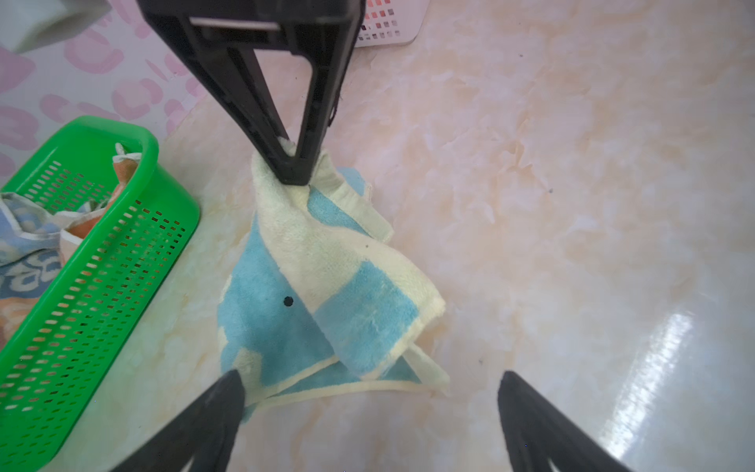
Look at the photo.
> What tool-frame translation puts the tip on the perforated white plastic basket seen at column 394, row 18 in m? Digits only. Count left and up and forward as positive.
(-0.036, 0.161, 0.318)
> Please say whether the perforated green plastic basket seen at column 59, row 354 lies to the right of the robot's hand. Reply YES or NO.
NO
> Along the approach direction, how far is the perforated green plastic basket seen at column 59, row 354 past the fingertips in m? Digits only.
0.110
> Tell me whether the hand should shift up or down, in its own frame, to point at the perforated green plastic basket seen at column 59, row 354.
down
